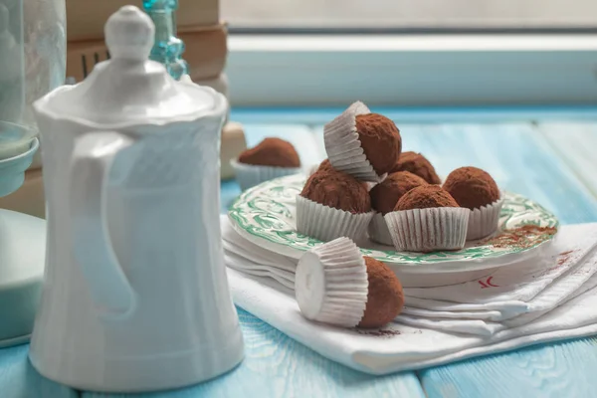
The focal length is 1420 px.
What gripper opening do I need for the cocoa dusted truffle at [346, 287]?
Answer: 3.9 centimeters.
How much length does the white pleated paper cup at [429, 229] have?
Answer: 4.3 centimeters.
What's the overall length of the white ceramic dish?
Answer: 17.5 centimeters.
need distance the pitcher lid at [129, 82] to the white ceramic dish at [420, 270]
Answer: 19.8 centimeters.
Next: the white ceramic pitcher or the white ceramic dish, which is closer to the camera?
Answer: The white ceramic pitcher.
